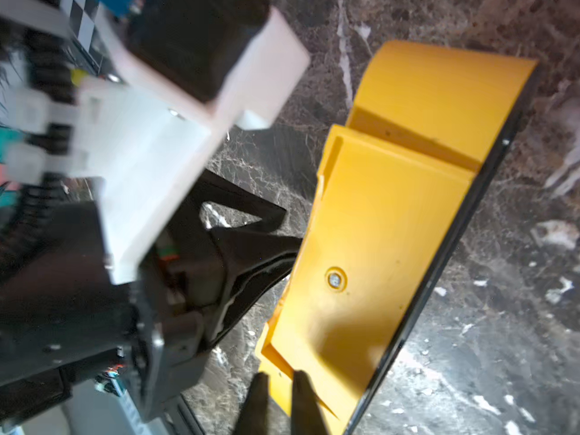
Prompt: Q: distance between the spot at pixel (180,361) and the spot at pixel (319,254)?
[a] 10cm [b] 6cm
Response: b

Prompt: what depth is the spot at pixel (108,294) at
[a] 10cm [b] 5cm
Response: a

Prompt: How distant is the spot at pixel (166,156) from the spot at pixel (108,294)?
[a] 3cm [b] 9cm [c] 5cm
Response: c

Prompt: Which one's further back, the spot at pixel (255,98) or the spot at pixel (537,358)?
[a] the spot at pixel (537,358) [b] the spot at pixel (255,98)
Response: a

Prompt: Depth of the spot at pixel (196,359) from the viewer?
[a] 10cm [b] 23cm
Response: a

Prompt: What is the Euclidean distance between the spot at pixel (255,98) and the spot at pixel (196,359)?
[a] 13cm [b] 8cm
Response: b

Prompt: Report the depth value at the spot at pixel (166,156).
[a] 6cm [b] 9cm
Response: b

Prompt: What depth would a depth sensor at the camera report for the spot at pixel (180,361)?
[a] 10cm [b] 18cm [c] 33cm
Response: a

